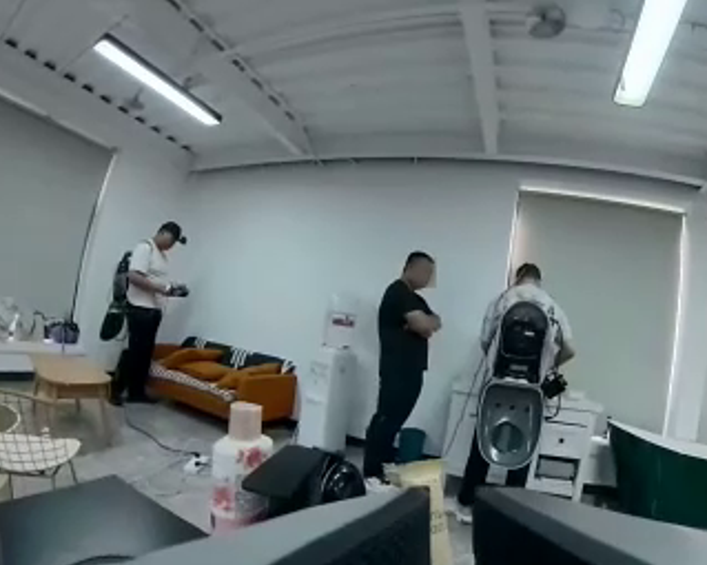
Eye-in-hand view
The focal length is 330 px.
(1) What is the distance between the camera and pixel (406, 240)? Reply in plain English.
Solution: Depth: 3.19 m.
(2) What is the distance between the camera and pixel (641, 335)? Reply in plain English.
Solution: Depth: 2.13 m.
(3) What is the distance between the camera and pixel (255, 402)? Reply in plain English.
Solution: Depth: 2.87 m.
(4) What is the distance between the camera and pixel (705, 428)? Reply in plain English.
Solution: Depth: 1.62 m.
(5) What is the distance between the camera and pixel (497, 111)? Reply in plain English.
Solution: Depth: 2.40 m.
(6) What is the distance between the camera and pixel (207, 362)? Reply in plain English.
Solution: Depth: 3.43 m.
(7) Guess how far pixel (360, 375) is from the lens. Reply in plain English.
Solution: That's 2.96 m.
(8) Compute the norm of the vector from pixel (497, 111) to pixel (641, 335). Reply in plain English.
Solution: Just about 2.27 m.
